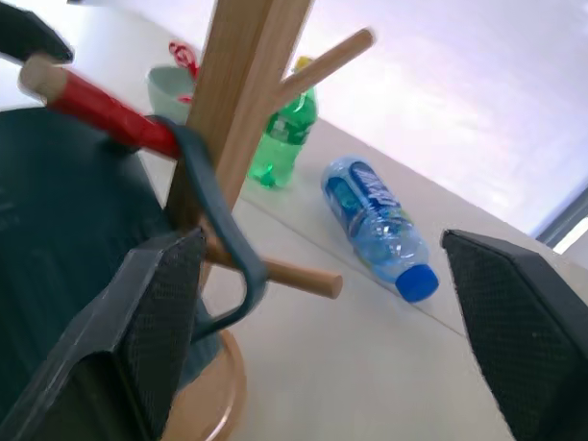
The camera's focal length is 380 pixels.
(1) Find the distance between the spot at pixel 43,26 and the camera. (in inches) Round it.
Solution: roughly 5 inches
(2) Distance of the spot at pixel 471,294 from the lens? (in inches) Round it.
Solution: roughly 4 inches
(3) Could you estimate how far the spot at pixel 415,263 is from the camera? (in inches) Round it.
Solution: roughly 15 inches
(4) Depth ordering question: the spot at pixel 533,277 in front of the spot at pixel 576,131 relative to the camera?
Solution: yes
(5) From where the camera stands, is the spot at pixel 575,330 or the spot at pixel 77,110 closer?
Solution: the spot at pixel 575,330
